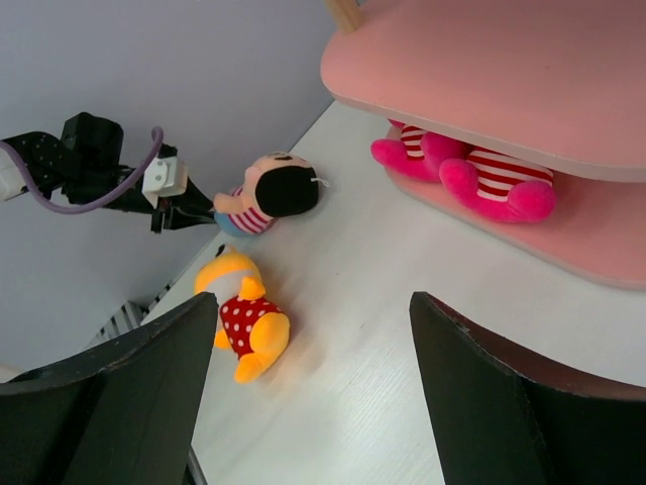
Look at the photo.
how about the spot at 96,35, is it farther than 30 centimeters from the camera
A: No
B: Yes
B

Along the optical axis, what's the offset from the spot at 120,180 to the spot at 23,307?
A: 11.1 centimeters
B: 5.3 centimeters
C: 16.2 centimeters
D: 7.7 centimeters
C

How far back from the lens is the spot at 444,147?
A: 41.6 centimeters
B: 81.1 centimeters
A

the depth at the spot at 310,223?
A: 120.0 centimeters
B: 60.4 centimeters
B

the depth at the spot at 551,67?
A: 27.1 centimeters
B: 14.8 centimeters
A

Calculate the distance from the spot at 444,147 to the spot at 23,307.
A: 145.6 centimeters
B: 71.3 centimeters
C: 17.1 centimeters
D: 34.9 centimeters
B

Give me the direct distance from the spot at 387,105 to the spot at 96,35.
A: 20.9 centimeters
B: 45.6 centimeters
B

